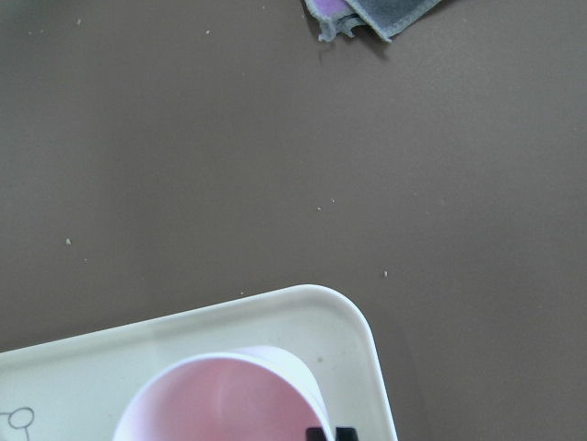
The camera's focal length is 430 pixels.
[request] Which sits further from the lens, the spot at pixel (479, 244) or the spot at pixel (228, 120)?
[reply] The spot at pixel (228, 120) is further away.
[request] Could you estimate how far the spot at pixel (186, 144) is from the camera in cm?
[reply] 28.1 cm or so.
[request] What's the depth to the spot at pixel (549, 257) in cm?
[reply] Depth: 21.9 cm.
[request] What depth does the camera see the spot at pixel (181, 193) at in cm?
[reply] I'd estimate 27.5 cm.
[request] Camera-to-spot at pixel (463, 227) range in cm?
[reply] That's 23.1 cm.
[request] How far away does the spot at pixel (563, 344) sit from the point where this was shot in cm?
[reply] About 21.0 cm.
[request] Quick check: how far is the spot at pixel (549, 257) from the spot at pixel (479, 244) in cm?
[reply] Around 3.4 cm, point to point.
